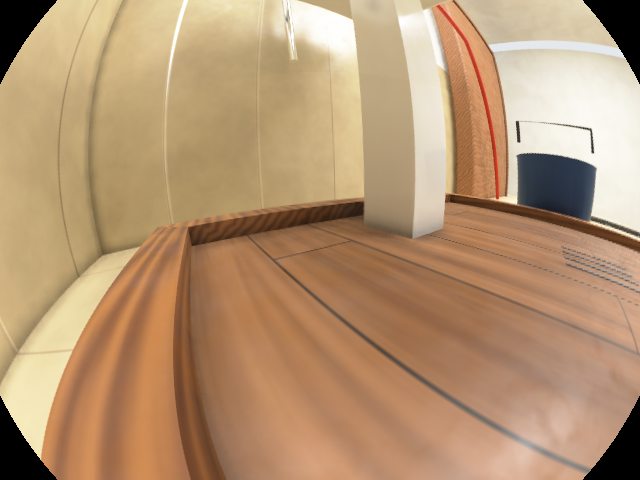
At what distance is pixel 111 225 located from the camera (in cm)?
42.6

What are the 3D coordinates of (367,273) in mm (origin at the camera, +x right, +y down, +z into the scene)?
(42, 30, 186)

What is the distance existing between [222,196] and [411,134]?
1.844ft

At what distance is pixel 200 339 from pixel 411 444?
0.120 meters

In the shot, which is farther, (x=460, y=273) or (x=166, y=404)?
(x=460, y=273)

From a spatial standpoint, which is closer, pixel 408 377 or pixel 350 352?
pixel 408 377

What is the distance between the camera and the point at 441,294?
0.466ft

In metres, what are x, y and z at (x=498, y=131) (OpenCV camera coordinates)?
(1.952, -1.186, 1.550)

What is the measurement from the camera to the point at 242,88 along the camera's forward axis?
542 millimetres

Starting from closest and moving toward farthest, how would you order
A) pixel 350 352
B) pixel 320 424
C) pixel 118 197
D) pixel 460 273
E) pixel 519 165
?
pixel 320 424, pixel 350 352, pixel 460 273, pixel 118 197, pixel 519 165

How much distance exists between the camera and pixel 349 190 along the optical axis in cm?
86.5

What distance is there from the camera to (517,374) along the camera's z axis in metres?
0.059

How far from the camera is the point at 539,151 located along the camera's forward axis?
1.889 m

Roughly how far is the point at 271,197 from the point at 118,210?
513 mm

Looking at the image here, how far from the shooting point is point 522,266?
0.163 m

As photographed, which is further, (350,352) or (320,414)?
(350,352)

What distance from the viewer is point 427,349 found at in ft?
0.307

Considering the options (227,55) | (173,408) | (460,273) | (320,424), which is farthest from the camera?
(227,55)

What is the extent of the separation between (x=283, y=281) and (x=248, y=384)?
10.4cm

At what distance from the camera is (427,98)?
23.8cm

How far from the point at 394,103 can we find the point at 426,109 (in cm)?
4.9

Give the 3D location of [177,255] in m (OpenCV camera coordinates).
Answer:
(-0.124, 0.014, 0.158)

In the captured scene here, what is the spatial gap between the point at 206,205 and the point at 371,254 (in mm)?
554
